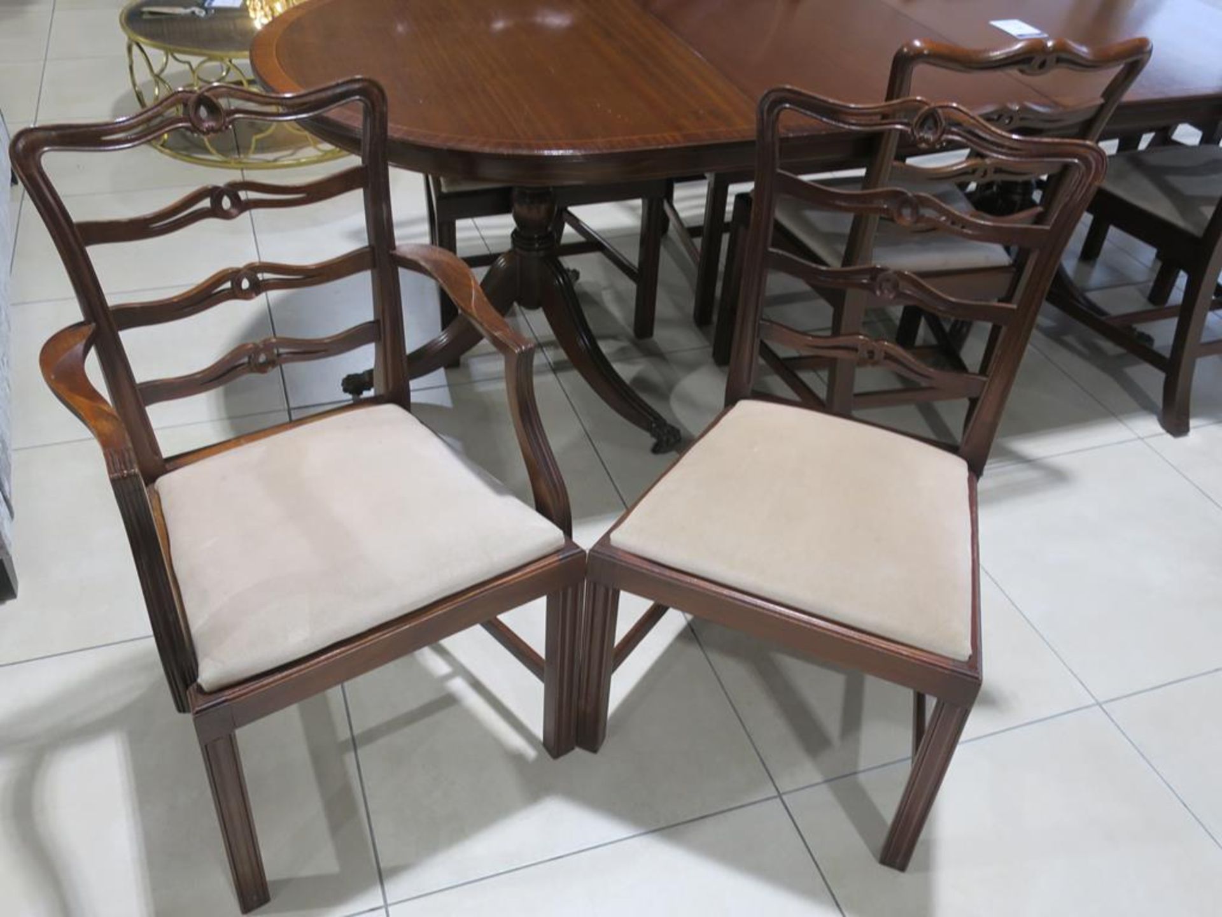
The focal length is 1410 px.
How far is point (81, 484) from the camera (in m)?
2.326
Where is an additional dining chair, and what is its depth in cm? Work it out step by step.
Position in the image: (840, 479)
Opposite edges: (596, 749), (956, 107)
Span in the image = √((956 − 596)² + (749 − 107)²) = 736 px
True span ≈ 92.6 cm
Depth = focal length × true span / span in the image = 1410 × 92.6 / 736 = 177.4 cm
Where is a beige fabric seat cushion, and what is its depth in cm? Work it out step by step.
Position in the image: (331, 537)
Opposite edges: (177, 574), (519, 500)
Span in the image = √((519 − 177)² + (574 − 500)²) = 350 px
True span ≈ 41.7 cm
Depth = focal length × true span / span in the image = 1410 × 41.7 / 350 = 168.0 cm
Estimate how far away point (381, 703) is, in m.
2.013
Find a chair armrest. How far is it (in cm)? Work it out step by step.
Position in the image: (126, 498)
Opposite edges: (63, 329), (184, 710)
Span in the image = √((184 − 63)² + (710 − 329)²) = 400 px
True span ≈ 43.2 cm
Depth = focal length × true span / span in the image = 1410 × 43.2 / 400 = 152.3 cm
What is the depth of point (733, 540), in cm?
173.0
